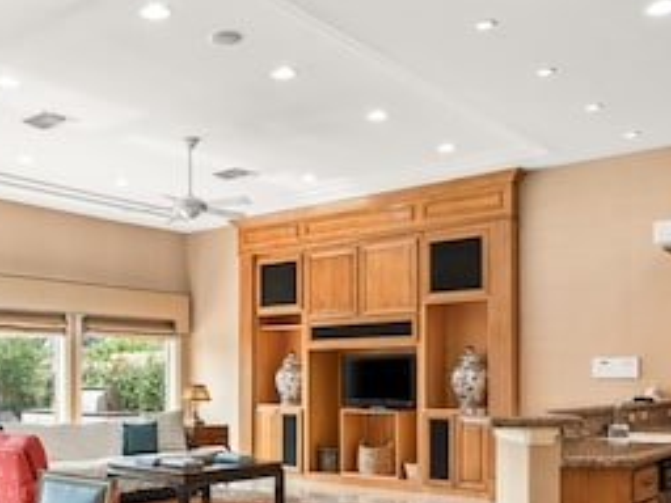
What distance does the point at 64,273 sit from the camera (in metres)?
9.21

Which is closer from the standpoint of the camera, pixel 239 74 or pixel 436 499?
pixel 239 74

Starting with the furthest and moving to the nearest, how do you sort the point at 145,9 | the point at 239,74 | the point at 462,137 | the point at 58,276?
the point at 58,276 → the point at 462,137 → the point at 239,74 → the point at 145,9

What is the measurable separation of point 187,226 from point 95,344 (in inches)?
80.8

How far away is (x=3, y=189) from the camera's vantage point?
8.28m

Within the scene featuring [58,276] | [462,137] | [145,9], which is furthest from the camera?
[58,276]

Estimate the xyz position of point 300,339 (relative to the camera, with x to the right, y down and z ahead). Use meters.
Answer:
(-0.47, 1.09, 10.07)

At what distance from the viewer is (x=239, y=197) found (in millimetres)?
9586

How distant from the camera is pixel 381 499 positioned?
8.15 metres

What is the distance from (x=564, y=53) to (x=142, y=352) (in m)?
6.45

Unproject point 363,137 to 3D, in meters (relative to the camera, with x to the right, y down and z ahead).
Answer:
(0.18, -0.97, 7.54)

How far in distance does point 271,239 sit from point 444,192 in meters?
2.28

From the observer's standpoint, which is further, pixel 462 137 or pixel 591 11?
pixel 462 137

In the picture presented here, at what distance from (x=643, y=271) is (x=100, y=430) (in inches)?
203

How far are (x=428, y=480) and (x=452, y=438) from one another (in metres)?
0.52

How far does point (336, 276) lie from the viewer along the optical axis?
9.62 meters

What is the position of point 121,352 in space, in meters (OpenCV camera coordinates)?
(-2.73, 1.27, 10.00)

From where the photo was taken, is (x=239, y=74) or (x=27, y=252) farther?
(x=27, y=252)

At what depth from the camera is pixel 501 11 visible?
5176 mm

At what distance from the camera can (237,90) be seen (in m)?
6.11

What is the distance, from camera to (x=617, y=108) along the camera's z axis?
6999 millimetres

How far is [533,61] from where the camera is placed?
596 cm

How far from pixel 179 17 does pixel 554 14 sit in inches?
84.9
